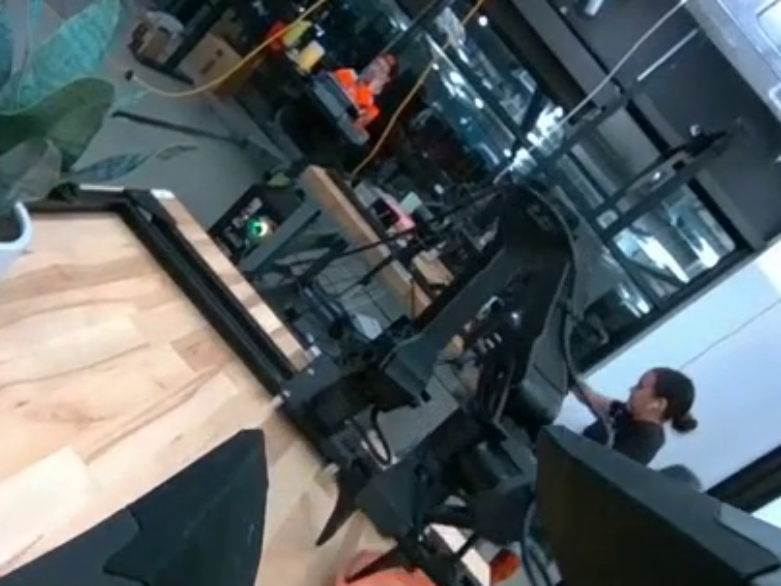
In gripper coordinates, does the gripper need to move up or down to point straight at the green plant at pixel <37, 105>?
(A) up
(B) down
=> (A)
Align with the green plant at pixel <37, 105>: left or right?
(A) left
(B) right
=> (A)
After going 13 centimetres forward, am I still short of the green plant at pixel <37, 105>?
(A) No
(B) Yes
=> (B)
